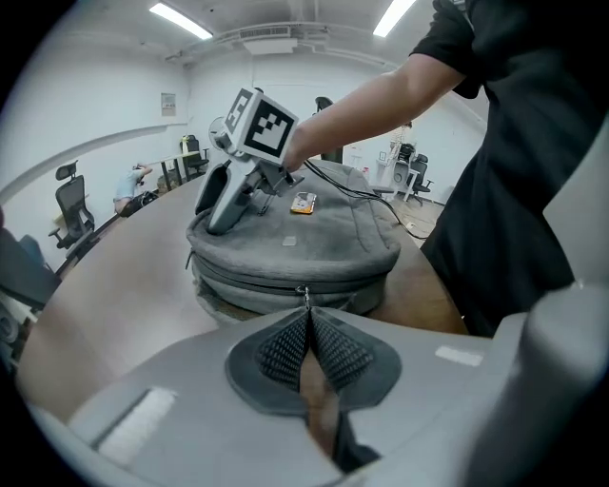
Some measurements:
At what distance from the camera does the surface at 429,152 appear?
2.572 meters

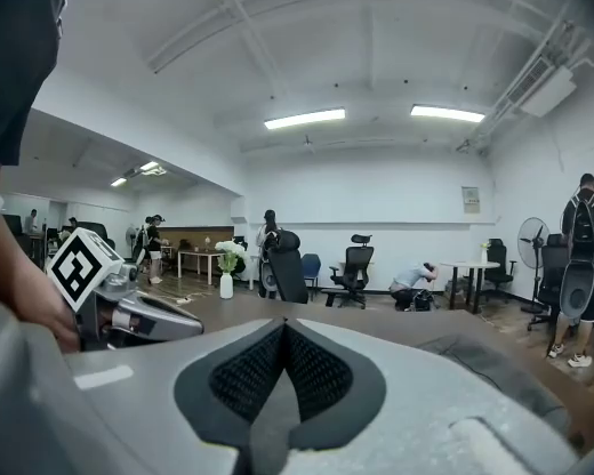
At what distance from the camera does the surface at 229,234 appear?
4.201 meters

